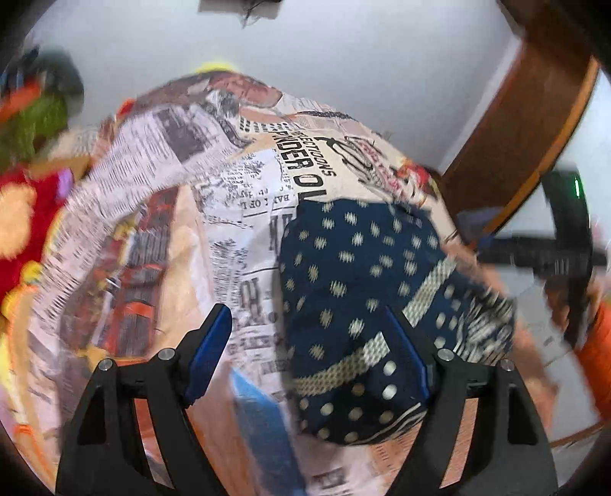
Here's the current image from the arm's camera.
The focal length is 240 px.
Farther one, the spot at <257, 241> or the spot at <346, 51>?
The spot at <346, 51>
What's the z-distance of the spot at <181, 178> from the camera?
~330 mm
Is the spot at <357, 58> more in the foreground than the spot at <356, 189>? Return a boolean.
False
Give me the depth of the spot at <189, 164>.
~363 mm
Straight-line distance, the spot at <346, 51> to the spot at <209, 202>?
~1371 mm
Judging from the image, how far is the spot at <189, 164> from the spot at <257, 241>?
~216 mm
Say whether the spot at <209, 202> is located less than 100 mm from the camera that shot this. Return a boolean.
False
